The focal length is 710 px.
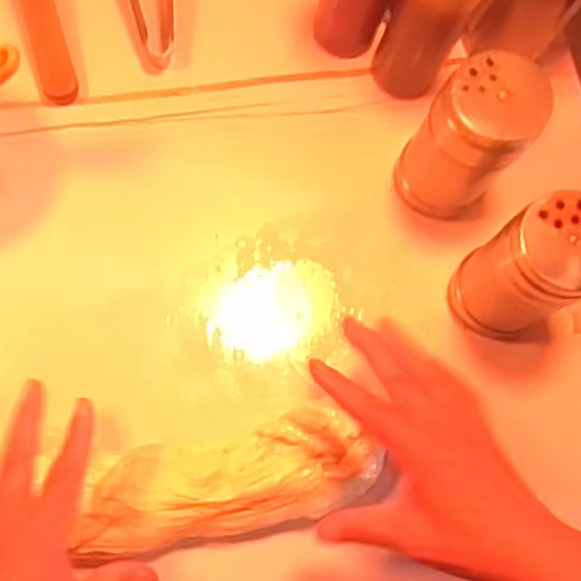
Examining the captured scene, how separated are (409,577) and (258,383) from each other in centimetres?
16.7

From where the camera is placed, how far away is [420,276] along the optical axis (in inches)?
20.98

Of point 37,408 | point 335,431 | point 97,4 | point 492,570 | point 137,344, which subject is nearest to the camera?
point 492,570

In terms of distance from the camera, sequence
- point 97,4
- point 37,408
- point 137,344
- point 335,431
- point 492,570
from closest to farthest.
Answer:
point 492,570
point 37,408
point 335,431
point 137,344
point 97,4

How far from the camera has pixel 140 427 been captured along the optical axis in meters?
0.473

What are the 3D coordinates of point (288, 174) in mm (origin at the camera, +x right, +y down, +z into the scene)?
(-3, -81, 528)

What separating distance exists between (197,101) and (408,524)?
1.098 feet

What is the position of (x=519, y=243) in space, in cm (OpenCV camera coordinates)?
(12.9, -2.4, 43.5)

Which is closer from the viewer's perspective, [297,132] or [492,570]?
[492,570]

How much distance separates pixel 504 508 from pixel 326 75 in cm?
34.7

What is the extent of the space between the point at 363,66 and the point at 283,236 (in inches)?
5.85

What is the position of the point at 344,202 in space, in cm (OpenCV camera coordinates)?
(3.7, -6.1, 53.3)

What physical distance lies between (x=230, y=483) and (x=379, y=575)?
126mm

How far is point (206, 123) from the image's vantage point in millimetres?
533

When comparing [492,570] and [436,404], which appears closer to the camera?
[492,570]

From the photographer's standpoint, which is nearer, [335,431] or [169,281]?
[335,431]

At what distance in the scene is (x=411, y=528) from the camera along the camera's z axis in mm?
376

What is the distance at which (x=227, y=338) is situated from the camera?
0.495 meters

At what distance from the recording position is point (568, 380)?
0.521 m

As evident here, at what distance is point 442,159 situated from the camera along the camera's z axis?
0.482 m

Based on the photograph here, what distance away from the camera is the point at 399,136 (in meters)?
0.547

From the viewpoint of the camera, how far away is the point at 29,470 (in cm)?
37.7

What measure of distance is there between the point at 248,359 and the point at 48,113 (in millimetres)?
230
